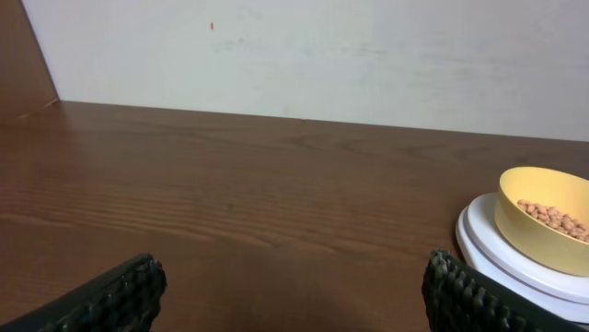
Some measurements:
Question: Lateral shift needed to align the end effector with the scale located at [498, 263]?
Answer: right by 7.6 inches

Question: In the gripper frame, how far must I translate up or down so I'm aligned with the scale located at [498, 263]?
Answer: down by 5.3 inches

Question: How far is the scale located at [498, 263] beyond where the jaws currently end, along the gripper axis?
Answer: 5.7 inches

